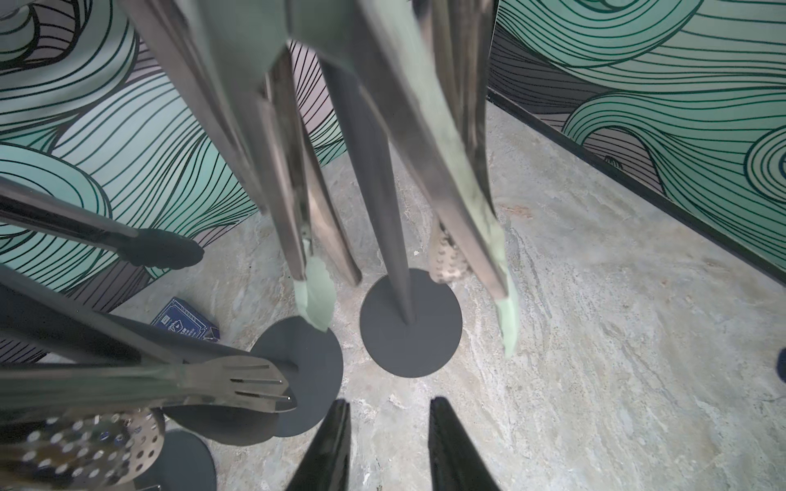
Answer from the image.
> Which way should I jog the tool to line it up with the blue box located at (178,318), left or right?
From what I can see, left.
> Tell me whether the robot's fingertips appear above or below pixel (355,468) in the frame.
The robot's fingertips appear above pixel (355,468) in the frame.
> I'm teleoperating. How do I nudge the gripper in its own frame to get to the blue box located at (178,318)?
It's 31.1 cm to the left, 18.0 cm down and 26.0 cm forward.
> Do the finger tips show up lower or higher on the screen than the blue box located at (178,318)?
The finger tips are lower in the picture.
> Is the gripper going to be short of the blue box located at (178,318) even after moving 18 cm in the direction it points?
Yes.
